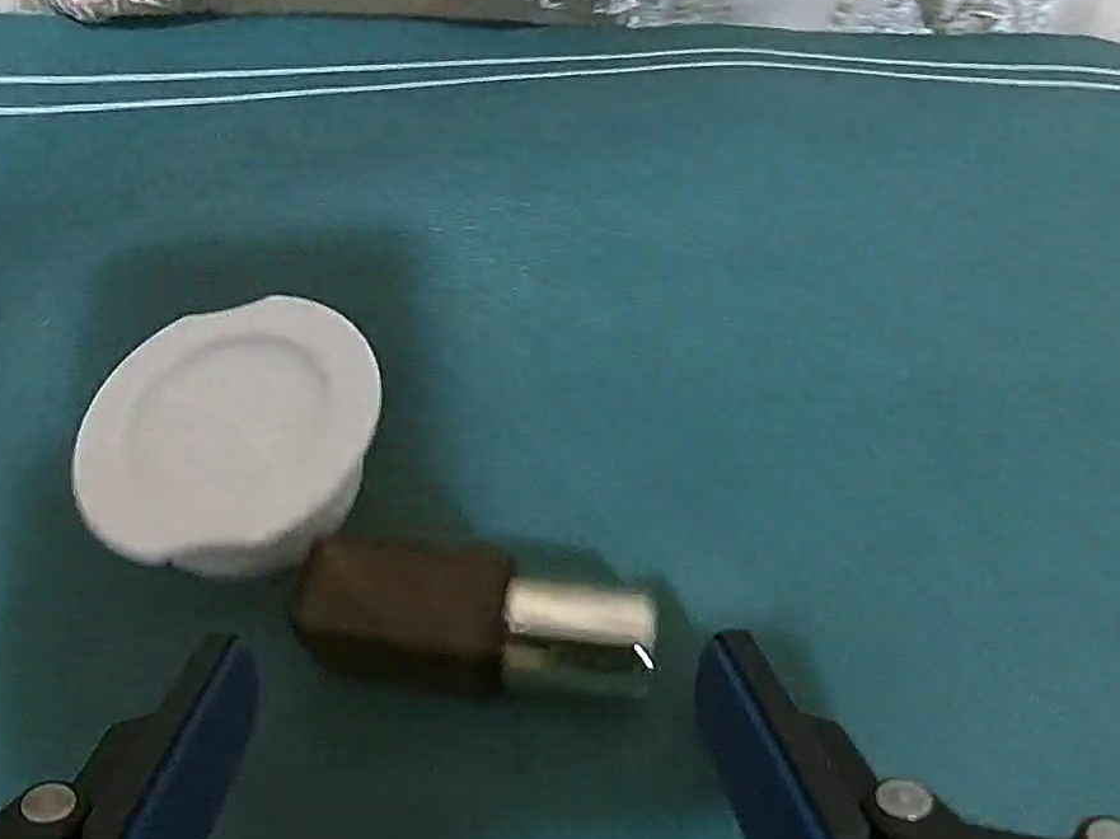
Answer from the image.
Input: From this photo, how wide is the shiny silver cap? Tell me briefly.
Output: I'd say 2.3 centimetres.
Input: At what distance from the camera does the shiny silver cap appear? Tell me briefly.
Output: It's about 11.6 centimetres away.
